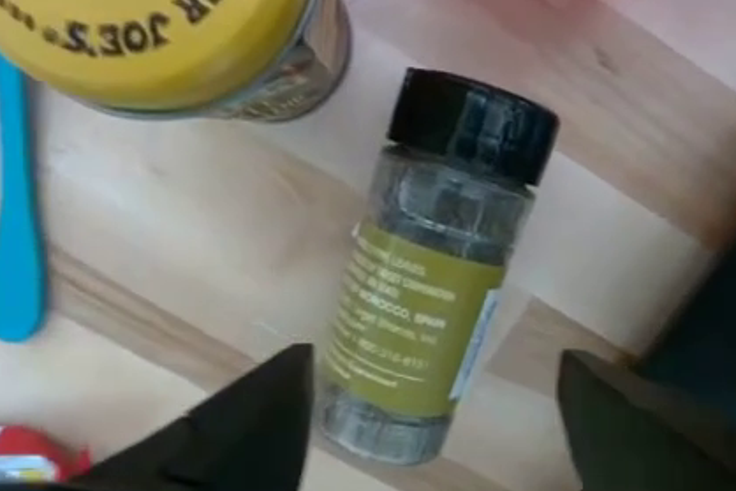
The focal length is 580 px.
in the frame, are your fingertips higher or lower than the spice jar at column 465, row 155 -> Lower.
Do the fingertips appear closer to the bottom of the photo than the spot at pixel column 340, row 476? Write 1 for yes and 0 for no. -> 0.
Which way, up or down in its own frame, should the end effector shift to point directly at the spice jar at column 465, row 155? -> Up.
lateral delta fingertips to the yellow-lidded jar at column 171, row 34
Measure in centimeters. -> Left 3.5 cm.
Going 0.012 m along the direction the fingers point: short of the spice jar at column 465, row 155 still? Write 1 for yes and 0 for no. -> 1
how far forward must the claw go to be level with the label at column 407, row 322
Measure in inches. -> 1.0 in.
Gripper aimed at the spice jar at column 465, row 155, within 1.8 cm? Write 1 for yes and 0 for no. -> 0
